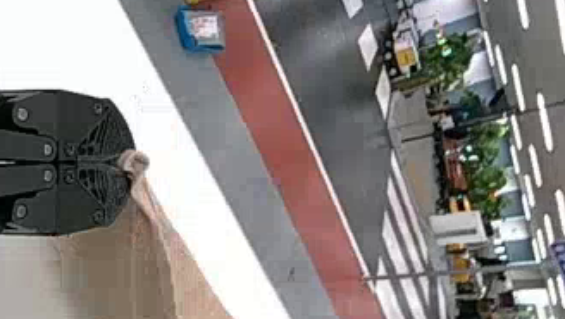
**Estimate the camera's range to the spot at (312, 288).
(1) 2.63 metres
(2) 6.24 metres
(3) 4.05 metres
(4) 1.71 metres**
1

**Estimate the camera's range to the spot at (464, 237).
(1) 7.32 metres
(2) 3.76 metres**
1

**Estimate the camera's range to the spot at (240, 49).
(1) 2.56 metres
(2) 1.79 metres**
1

**Estimate the camera's range to the spot at (235, 193).
(1) 1.20 metres
(2) 2.06 metres
(3) 3.52 metres
(4) 0.70 metres**
2

**Estimate the camera's range to the spot at (546, 76).
(1) 26.81 metres
(2) 6.95 metres
(3) 13.65 metres
(4) 52.66 metres**
2

**Estimate the camera's range to the spot at (490, 312).
(1) 5.51 metres
(2) 3.57 metres
(3) 8.51 metres
(4) 13.14 metres**
3

**How far does the camera sit from the spot at (285, 242)?
(1) 0.78 metres
(2) 1.38 metres
(3) 2.44 metres
(4) 4.32 metres**
3

